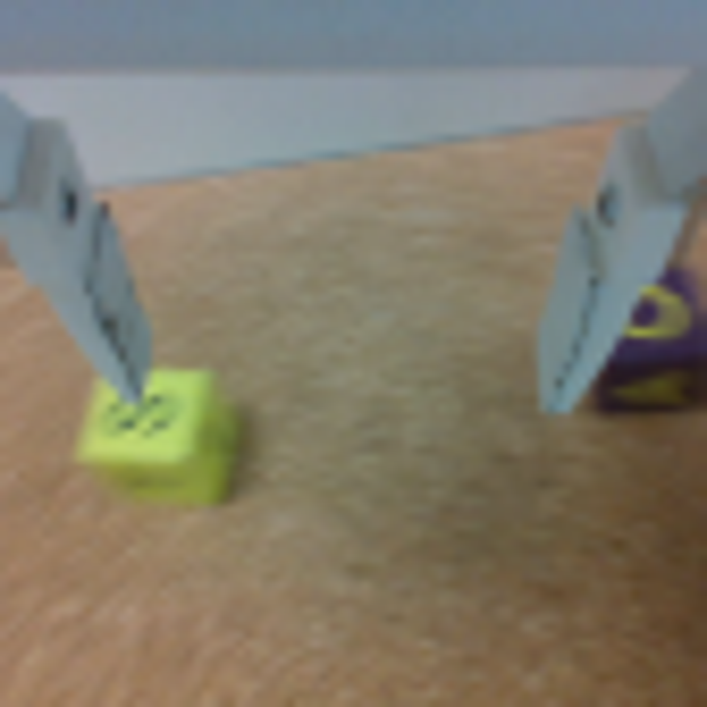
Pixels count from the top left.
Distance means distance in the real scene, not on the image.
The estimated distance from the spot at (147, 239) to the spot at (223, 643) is 17.1 centimeters.
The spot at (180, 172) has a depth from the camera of 39.3 centimeters.
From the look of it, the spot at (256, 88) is 41.6 centimeters from the camera.
